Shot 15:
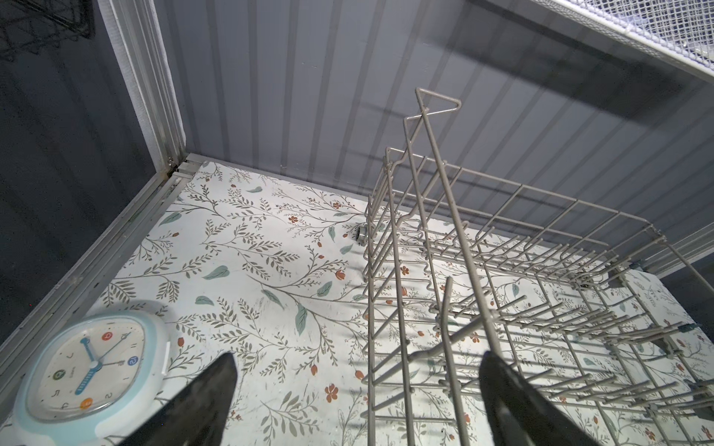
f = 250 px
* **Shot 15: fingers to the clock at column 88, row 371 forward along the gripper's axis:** 9 cm.
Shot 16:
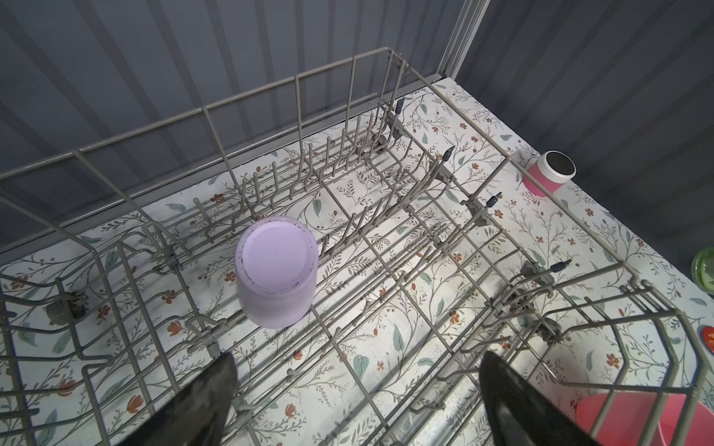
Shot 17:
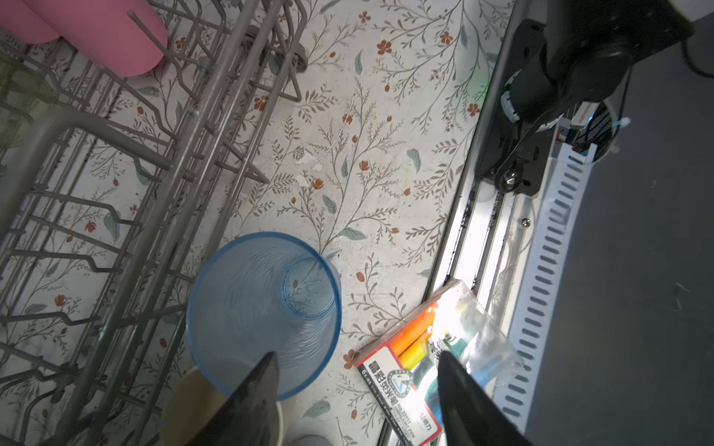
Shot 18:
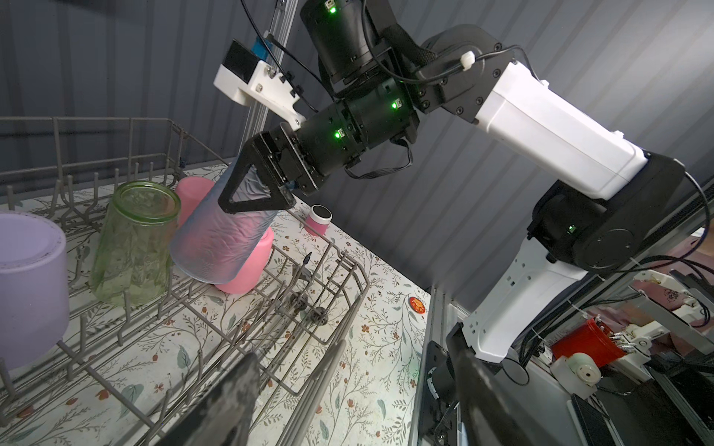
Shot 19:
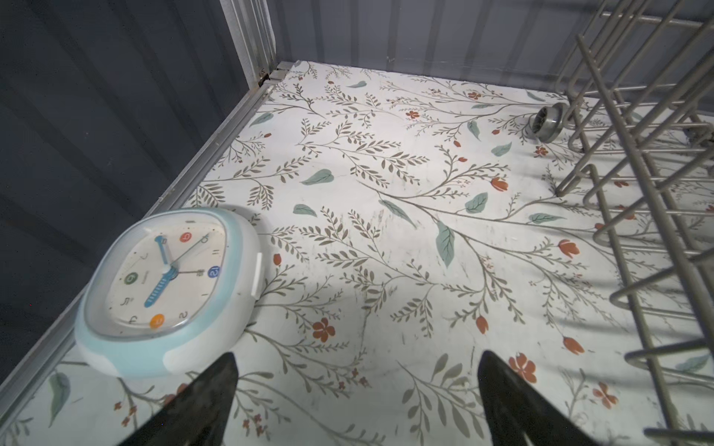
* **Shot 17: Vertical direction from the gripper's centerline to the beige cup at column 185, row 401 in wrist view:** Down.
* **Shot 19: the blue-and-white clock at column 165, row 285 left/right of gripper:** Left.
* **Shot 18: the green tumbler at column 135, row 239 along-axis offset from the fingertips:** 18 cm.
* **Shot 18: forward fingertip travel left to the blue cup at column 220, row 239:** 17 cm.
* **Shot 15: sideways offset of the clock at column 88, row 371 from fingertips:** 24 cm left.
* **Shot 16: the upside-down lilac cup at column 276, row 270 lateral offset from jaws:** 6 cm left.
